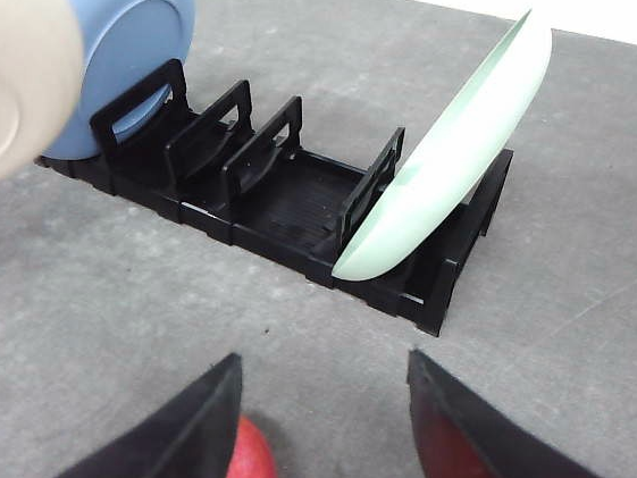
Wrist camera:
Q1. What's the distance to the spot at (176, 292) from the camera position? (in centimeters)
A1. 38.4 centimeters, roughly.

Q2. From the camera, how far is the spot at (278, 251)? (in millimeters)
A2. It's about 388 millimeters away.

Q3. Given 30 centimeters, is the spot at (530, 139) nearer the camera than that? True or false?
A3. False.

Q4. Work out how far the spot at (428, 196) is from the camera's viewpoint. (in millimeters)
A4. Looks like 250 millimeters.

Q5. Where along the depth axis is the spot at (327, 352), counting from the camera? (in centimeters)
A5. The camera is 34.7 centimeters from the spot at (327, 352).

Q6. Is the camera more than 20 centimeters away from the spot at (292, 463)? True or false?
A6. True.

